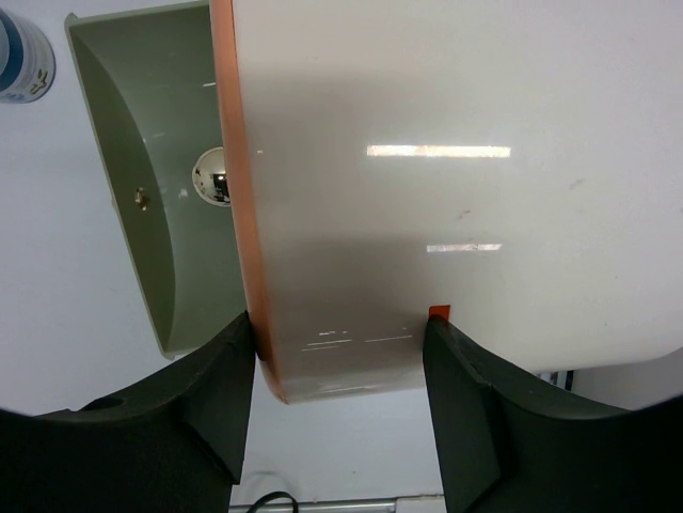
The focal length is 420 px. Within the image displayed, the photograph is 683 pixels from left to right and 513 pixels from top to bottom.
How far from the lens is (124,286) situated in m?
0.364

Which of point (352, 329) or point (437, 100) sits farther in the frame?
point (352, 329)

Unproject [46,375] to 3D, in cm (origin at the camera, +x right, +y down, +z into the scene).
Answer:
(-27.4, 10.3, 37.5)

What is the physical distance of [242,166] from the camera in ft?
0.351

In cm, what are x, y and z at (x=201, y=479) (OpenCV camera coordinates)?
(-3.0, 4.4, 8.4)

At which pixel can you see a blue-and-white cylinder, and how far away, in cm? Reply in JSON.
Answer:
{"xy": [21, 53], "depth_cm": 28.3}

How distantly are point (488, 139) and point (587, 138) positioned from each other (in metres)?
0.031

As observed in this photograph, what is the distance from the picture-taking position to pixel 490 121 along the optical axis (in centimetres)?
11.3

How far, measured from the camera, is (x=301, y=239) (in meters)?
0.115

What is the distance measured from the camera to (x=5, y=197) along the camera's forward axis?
33.8 centimetres

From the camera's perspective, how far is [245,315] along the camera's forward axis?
14.0 cm

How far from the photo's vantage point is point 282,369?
0.434 feet

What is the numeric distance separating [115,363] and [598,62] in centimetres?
41.3

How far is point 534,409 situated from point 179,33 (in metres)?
0.289

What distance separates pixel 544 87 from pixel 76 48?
0.841ft

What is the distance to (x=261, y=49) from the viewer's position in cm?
10.1

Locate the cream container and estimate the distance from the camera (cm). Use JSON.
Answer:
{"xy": [448, 192], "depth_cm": 11.7}

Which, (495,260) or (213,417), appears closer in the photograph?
(213,417)

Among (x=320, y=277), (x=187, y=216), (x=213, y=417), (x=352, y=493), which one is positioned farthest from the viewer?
(x=352, y=493)
